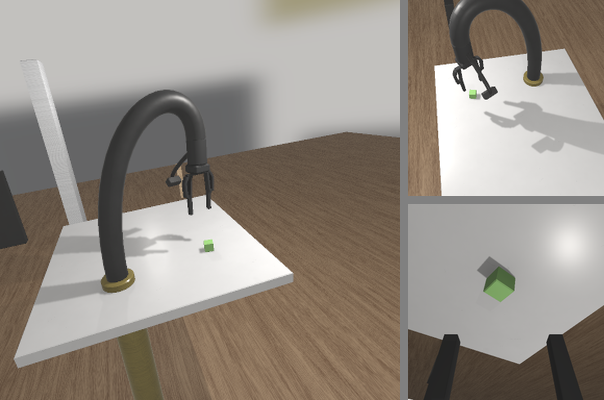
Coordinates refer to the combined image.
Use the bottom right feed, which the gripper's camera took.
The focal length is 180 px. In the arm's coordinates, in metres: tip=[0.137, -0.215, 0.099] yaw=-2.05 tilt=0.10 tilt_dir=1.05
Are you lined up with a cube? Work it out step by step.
Cube: at (499, 284)
Where the gripper would land: (512, 254)
Offset right in the picture ≈ -0.012 m
Offset up in the picture ≈ -0.024 m
Picture right, in the arm's axes = (cos(yaw), sin(yaw)) = (cos(-2.05), sin(-2.05)) = (-0.461, -0.887)
Picture up, in the arm's axes = (-sin(yaw), cos(yaw)) = (0.887, -0.461)
Move = offset right * picture right + offset up * picture up = -0.012 * (-0.461, -0.887) + (-0.024) * (0.887, -0.461) = (-0.016, 0.022) m
Target = tip + move = (0.137, -0.215) + (-0.016, 0.022) = (0.121, -0.193) m
Length of the move = sqrt((-0.016)^2 + 0.022^2) = 0.027 m
Lined up (within 0.02 m)? 0.027 >= 0.02, so no
